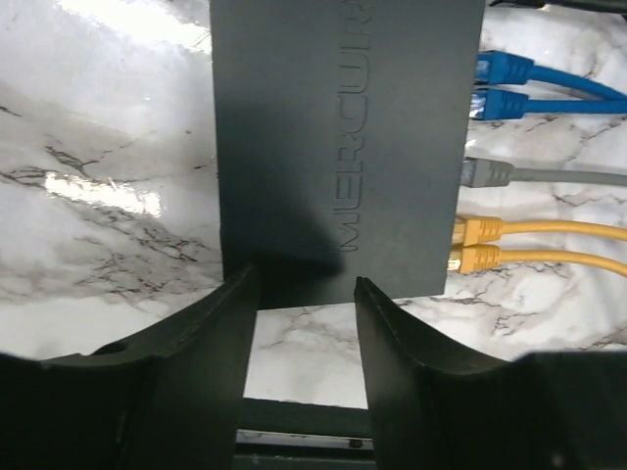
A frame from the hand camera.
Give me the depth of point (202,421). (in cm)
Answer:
About 9.0 centimetres.
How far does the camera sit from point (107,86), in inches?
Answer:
About 5.6 inches.
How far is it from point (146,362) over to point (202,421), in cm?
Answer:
About 3.2 centimetres.
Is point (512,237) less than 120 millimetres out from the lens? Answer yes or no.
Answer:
No.
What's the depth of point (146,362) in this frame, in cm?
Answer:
About 6.6 centimetres.
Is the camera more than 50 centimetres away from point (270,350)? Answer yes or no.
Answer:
No.
